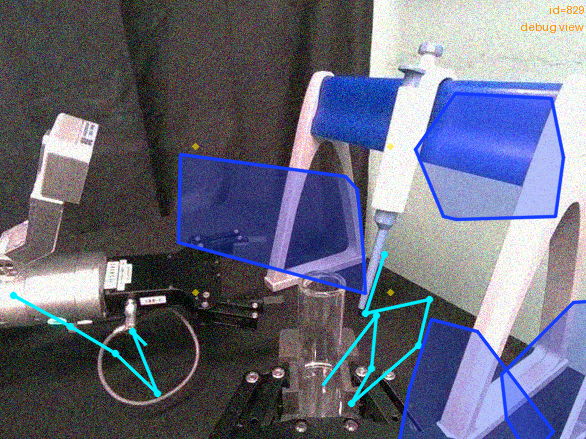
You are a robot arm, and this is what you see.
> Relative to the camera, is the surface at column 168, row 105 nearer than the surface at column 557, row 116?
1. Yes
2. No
2. No
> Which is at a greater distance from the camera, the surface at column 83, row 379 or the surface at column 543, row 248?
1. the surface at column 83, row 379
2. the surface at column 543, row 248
1. the surface at column 83, row 379
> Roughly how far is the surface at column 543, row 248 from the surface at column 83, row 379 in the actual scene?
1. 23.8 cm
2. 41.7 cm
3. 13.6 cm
2. 41.7 cm
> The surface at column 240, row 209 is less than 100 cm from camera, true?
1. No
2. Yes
2. Yes
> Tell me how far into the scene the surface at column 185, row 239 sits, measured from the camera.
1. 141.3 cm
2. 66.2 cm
2. 66.2 cm
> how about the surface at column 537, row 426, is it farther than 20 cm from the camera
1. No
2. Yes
2. Yes
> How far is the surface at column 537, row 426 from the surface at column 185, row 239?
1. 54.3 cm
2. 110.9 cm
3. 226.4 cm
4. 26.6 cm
1. 54.3 cm
